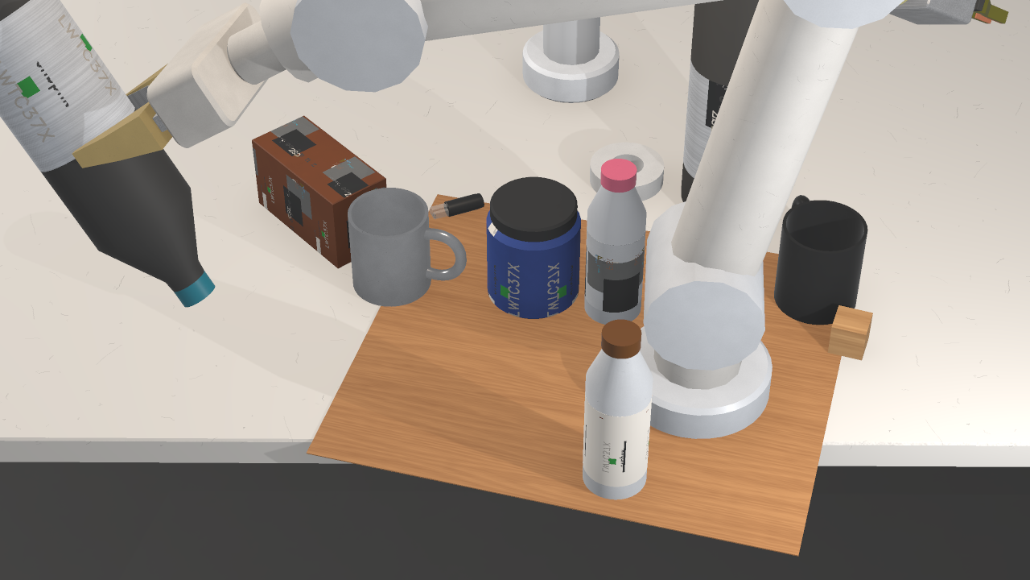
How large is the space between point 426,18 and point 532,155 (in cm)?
52.7

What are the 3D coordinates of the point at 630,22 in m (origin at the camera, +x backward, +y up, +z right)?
(-1.984, 0.288, 0.125)

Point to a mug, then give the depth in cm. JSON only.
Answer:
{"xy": [817, 272], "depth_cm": 157.8}

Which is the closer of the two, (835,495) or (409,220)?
(409,220)

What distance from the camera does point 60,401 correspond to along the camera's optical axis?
1547mm

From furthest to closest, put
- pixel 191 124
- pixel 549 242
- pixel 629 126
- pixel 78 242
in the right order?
pixel 629 126 > pixel 78 242 > pixel 549 242 > pixel 191 124

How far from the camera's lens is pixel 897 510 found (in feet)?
8.771

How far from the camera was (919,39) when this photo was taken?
196.0 cm

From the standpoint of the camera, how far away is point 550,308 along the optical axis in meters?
1.611

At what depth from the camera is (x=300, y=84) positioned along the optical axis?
1.897m

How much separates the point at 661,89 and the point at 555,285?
37.6 centimetres

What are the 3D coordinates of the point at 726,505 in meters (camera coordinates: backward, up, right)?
(-1.456, -0.171, 0.168)

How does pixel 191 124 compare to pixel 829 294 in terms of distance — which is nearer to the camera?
pixel 191 124

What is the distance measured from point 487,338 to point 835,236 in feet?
1.064

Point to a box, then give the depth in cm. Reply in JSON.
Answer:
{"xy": [311, 184], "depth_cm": 164.7}

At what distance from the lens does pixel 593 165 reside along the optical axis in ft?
5.778

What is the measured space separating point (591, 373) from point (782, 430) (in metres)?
0.208

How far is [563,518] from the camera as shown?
2663 millimetres

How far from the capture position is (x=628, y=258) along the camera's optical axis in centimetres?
156.9
